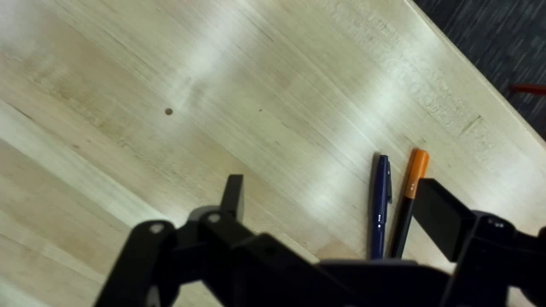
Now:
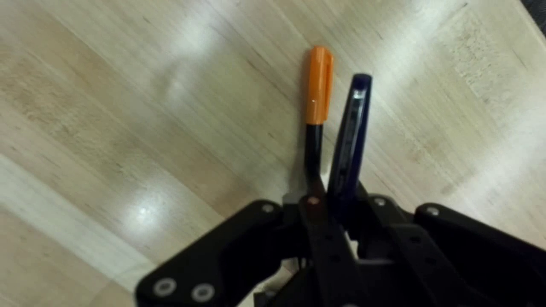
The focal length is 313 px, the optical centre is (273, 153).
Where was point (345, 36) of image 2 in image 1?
[403, 143]
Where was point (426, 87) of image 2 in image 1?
[458, 170]
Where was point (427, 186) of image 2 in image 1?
hidden
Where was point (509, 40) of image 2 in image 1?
[512, 136]
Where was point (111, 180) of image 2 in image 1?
hidden
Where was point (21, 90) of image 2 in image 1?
[201, 191]
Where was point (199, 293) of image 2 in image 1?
on the gripper
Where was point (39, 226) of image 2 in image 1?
hidden
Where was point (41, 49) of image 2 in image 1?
[215, 166]
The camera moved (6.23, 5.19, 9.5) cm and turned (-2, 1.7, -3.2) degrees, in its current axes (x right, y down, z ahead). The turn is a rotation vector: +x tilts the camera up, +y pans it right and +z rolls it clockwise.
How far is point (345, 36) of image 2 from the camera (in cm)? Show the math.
Match in image 1: (403, 143)
Lens distortion: small
With the camera's turn undone = (403, 143) rotated by (2, -1.7, 3.2) degrees = (393, 139)
Parallax in y = 139 - 36 = 103 px
Pixels from centre = 139 - 153 = -14 px
Depth = (focal length * move down - pixels from centre * move ahead) / parallax = (313 * 5.19 - (-14) * 9.5) / 103 = (1624.47 - (-133)) / 103 = 1757.47 / 103 = 17.1 cm
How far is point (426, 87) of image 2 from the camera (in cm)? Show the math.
Match in image 1: (458, 170)
Lens distortion: small
With the camera's turn undone = (458, 170) rotated by (2, -1.7, 3.2) degrees = (444, 169)
Parallax in y = 169 - 87 = 82 px
Pixels from centre = 169 - 153 = 16 px
Depth = (focal length * move down - pixels from centre * move ahead) / parallax = (313 * 5.19 - 16 * 9.5) / 82 = (1624.47 - 152) / 82 = 1472.47 / 82 = 18.0 cm
